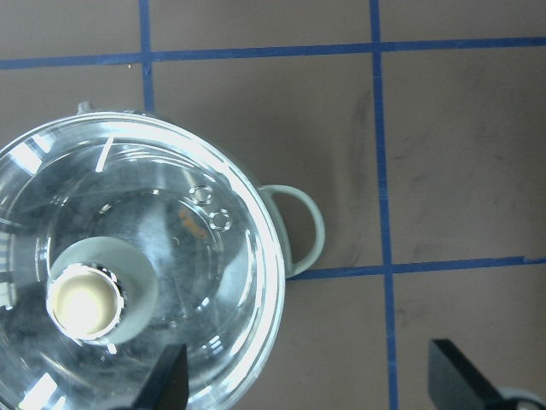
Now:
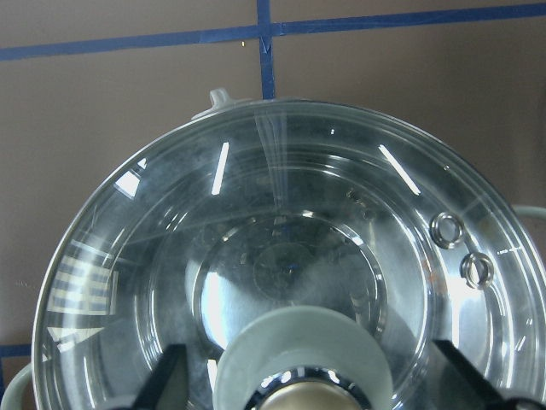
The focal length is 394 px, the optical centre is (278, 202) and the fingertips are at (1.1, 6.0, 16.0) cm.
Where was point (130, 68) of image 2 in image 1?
[42, 82]
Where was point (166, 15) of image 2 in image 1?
[71, 43]
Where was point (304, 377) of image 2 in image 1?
[94, 268]
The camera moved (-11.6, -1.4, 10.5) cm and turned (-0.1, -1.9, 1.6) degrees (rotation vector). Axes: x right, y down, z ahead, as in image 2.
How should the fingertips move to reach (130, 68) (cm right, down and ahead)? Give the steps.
Same point in image 1: (42, 82)
Lens distortion: small
With the camera's turn undone = (42, 82) rotated by (0.1, 1.9, -1.6) degrees = (56, 90)
Shift in x = 56 - 130 = -74 px
Pixels from centre = 56 - 278 = -222 px
Depth = (focal length · move right - pixels from centre · move ahead) / shift = (394 · (-11.6) - (-222) · 10.5) / (-74) = (-4570.4 - (-2331)) / (-74) = -2239.4 / (-74) = 30.3 cm
Right of the camera = (x - centre x) · depth / focal length = (130 - 278) · 30.3 / 394 = -11.4 cm
Down from the camera = (y - centre y) · depth / focal length = (68 - 202) · 30.3 / 394 = -10.3 cm
From the fingertips = (right, down, depth) - fingertips = (-11.4, -10.3, 30.3) - (1.1, 6.0, 16.0) = (-12.5, -16.3, 14.3) cm
Is that point where the fingertips would close? no
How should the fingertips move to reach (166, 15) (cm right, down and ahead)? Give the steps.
Same point in image 1: (71, 43)
Lens distortion: small
With the camera's turn undone = (71, 43) rotated by (0.1, 1.9, -1.6) degrees = (83, 50)
Shift in x = 83 - 166 = -83 px
Pixels from centre = 83 - 278 = -195 px
Depth = (focal length · move right - pixels from centre · move ahead) / shift = (394 · (-11.6) - (-195) · 10.5) / (-83) = (-4570.4 - (-2047.5)) / (-83) = -2522.9 / (-83) = 30.4 cm
Right of the camera = (x - centre x) · depth / focal length = (166 - 278) · 30.4 / 394 = -8.6 cm
Down from the camera = (y - centre y) · depth / focal length = (15 - 202) · 30.4 / 394 = -14.4 cm
From the fingertips = (right, down, depth) - fingertips = (-8.6, -14.4, 30.4) - (1.1, 6.0, 16.0) = (-9.7, -20.4, 14.4) cm
Is that point where the fingertips would close? no
